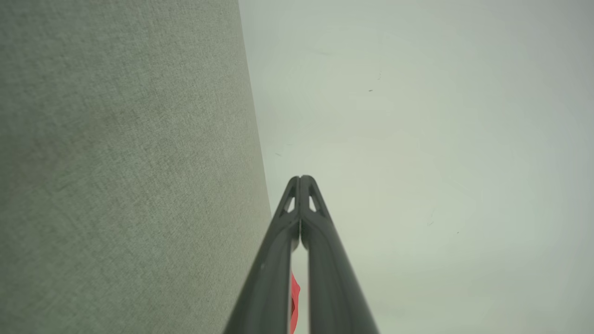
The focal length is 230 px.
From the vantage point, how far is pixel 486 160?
0.38 meters

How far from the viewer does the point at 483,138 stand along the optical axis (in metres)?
0.37

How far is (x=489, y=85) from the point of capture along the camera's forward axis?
335 millimetres

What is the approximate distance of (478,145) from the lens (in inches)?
14.50
